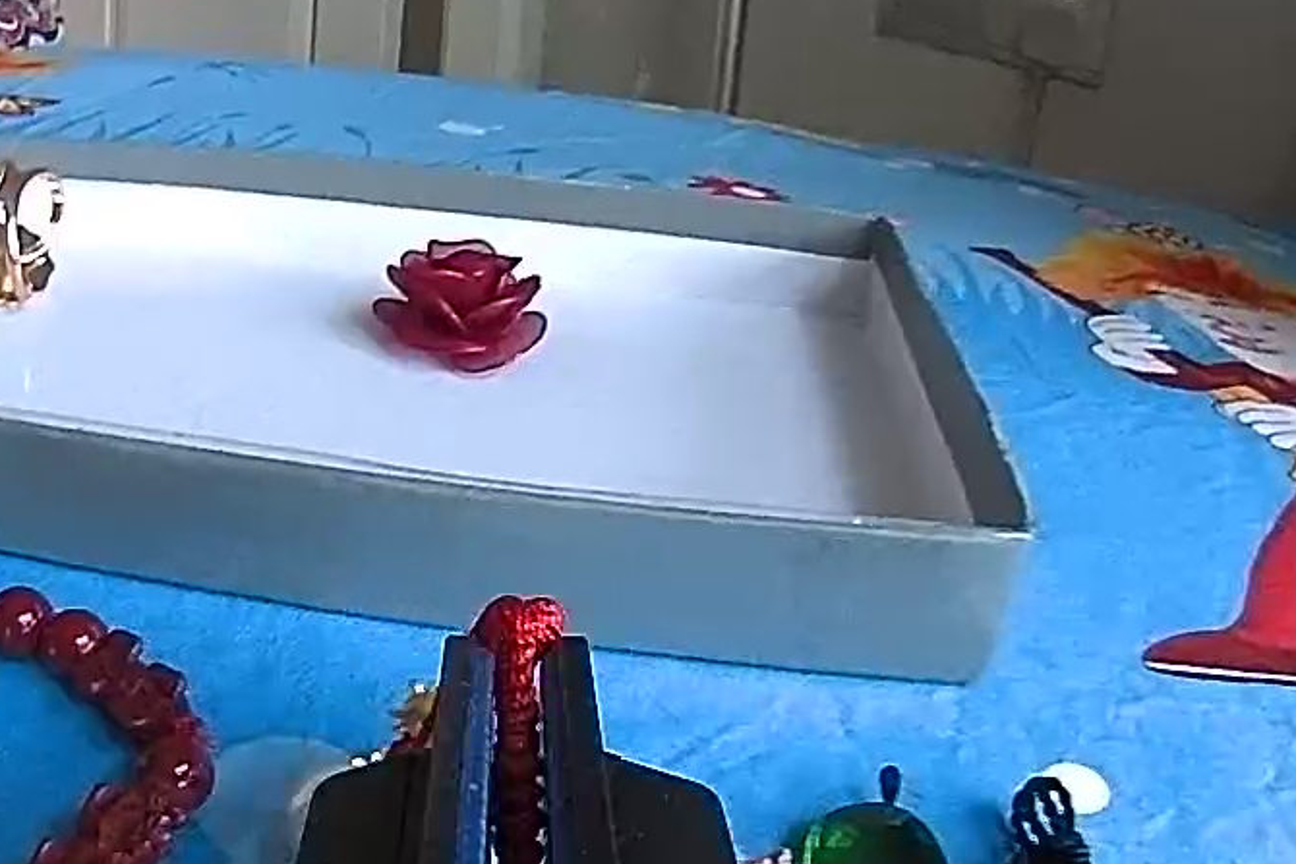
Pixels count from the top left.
<question>The red rose ornament is fixed in place; which horizontal direction should the green bead be shifted to reach it?
a. right
b. left</question>
<answer>b</answer>
<question>I'm curious, is the red rose ornament narrower than 7 centimeters?
a. No
b. Yes</question>
<answer>b</answer>
<question>Against the grey tray near (349, 522), is the red rose ornament down or up in the picture?
a. up
b. down</question>
<answer>a</answer>
<question>Going by the image alone, is the grey tray near (349, 522) on the right or the left of the green bead?
a. left
b. right</question>
<answer>a</answer>
<question>From what you can see on screen, is the green bead up or down from the grey tray near (349, 522)?
a. up
b. down</question>
<answer>b</answer>
<question>If the red rose ornament were pushed to the green bead, would it move closer to the viewer or farther from the viewer?
a. farther
b. closer</question>
<answer>b</answer>
<question>In terms of distance from the camera, is the grey tray near (349, 522) closer or farther than the red rose ornament?
a. farther
b. closer</question>
<answer>b</answer>
